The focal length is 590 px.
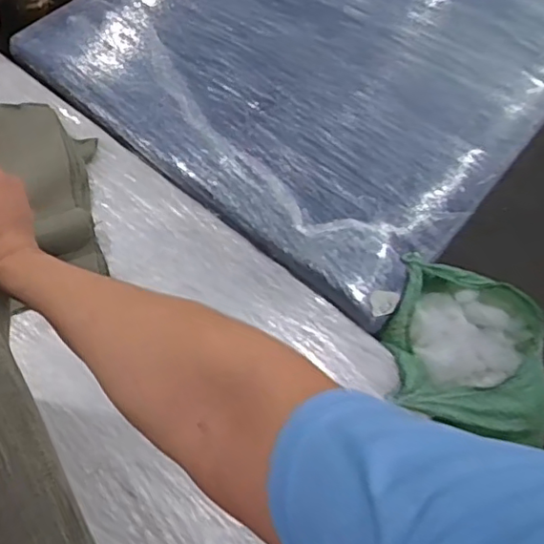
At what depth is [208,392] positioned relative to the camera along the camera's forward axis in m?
0.378

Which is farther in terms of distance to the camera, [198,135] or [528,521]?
[198,135]

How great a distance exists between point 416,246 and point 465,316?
123 millimetres

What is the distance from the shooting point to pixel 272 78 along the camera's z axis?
1157mm

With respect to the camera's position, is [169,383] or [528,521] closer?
[528,521]

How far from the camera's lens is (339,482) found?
0.304 meters

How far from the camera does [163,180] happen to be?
1.012 metres

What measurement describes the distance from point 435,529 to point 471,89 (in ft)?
3.638

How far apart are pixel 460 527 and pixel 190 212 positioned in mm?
776

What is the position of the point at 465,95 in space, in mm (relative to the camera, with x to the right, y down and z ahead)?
(358, -350, 1223)

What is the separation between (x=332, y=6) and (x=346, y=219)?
1.897 feet

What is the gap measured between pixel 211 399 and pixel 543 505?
17.6cm

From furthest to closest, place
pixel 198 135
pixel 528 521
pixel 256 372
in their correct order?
pixel 198 135 > pixel 256 372 > pixel 528 521

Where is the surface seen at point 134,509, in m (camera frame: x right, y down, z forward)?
(-0.182, 0.295, 0.779)

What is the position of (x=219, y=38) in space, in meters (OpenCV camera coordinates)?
(-0.109, -0.491, 1.186)

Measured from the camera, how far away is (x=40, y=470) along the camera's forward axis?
1.241 feet

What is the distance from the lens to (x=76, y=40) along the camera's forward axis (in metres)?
1.112

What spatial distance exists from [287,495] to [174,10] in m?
1.133

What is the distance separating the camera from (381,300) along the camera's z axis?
0.987 metres

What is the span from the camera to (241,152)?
1068mm

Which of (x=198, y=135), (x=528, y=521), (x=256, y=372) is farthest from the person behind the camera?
(x=198, y=135)

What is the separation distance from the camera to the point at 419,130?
116.3 centimetres

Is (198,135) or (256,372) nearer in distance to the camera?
(256,372)
